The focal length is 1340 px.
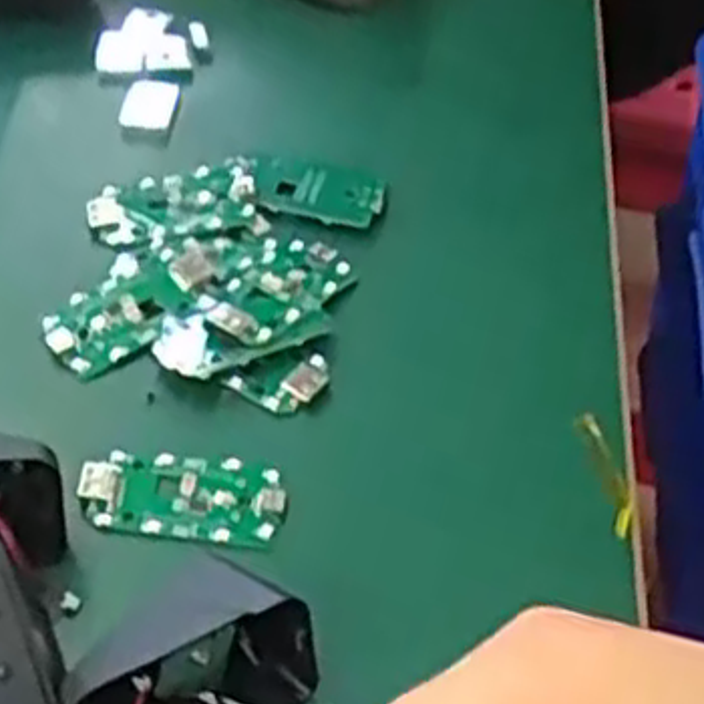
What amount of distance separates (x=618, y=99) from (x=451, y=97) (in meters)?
0.48

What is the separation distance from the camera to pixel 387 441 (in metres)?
0.45

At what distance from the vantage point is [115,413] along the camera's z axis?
0.45 meters

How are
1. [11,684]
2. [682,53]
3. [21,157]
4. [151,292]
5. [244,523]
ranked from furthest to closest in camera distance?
[682,53]
[21,157]
[151,292]
[244,523]
[11,684]

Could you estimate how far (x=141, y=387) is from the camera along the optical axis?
0.46 m

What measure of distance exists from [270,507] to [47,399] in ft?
0.30

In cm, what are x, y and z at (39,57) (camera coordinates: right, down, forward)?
(-14.0, -13.2, 59.3)

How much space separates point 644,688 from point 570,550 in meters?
0.19

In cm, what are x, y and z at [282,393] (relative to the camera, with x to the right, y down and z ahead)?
(-2.4, 1.4, 45.5)

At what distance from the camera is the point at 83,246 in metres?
0.51

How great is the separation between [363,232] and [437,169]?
0.06m

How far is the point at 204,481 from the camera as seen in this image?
430mm

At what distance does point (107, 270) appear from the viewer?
0.49 meters

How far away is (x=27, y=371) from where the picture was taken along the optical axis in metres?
0.46

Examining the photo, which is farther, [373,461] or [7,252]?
[7,252]

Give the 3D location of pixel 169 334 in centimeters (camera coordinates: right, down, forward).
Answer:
(-6.4, -0.6, 46.5)

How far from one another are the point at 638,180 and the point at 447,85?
17.38 inches

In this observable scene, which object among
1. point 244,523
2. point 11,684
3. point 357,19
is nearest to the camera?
point 11,684

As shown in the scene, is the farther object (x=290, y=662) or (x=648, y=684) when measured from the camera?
(x=290, y=662)

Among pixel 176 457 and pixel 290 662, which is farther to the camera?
pixel 176 457

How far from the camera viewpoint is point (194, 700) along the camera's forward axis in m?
0.37

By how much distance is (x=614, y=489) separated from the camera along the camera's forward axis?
1.442ft

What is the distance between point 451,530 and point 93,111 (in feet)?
0.83
